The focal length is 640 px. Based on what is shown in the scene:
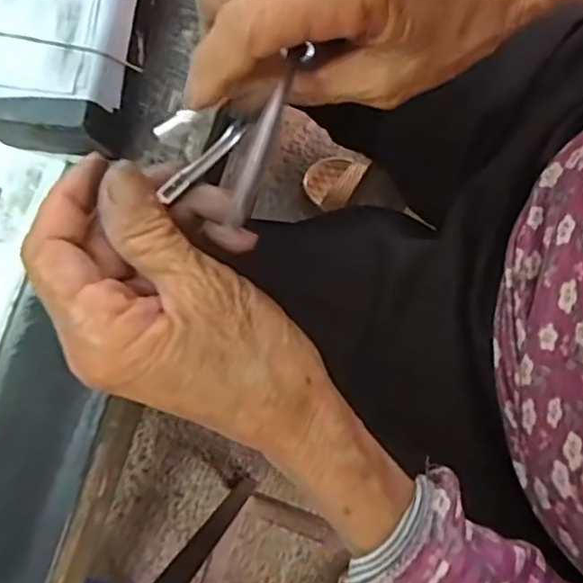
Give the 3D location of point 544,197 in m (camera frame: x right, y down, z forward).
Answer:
(0.134, -0.049, 0.324)

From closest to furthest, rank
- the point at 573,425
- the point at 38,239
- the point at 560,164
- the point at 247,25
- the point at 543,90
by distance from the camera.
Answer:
the point at 247,25
the point at 38,239
the point at 573,425
the point at 560,164
the point at 543,90

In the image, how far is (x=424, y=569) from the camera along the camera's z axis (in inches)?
9.08

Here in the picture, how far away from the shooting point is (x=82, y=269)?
0.21 meters

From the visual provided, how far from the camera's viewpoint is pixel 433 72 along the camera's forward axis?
21.0 centimetres

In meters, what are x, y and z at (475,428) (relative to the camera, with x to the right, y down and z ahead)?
(0.106, 0.077, 0.370)

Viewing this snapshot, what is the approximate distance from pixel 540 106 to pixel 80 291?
35.5 centimetres

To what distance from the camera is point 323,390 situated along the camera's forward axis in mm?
222

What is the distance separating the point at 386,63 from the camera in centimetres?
20.5

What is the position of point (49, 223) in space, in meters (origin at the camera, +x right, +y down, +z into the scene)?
(-0.077, -0.023, 0.213)

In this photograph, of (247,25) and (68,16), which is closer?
(247,25)

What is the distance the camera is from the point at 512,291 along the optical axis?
1.065 ft

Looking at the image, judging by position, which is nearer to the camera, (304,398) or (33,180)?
(304,398)

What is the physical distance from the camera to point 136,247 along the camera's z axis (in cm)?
21.5

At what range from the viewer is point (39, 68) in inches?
11.33

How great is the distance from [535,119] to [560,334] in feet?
0.68

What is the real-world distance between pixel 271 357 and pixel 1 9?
0.695 ft

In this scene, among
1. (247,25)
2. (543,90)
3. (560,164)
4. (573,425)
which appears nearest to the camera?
(247,25)

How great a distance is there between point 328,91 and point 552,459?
191 millimetres

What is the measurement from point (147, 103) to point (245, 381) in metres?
0.18

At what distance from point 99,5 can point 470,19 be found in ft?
0.58

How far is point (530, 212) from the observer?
0.32m

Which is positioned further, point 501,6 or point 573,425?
point 573,425
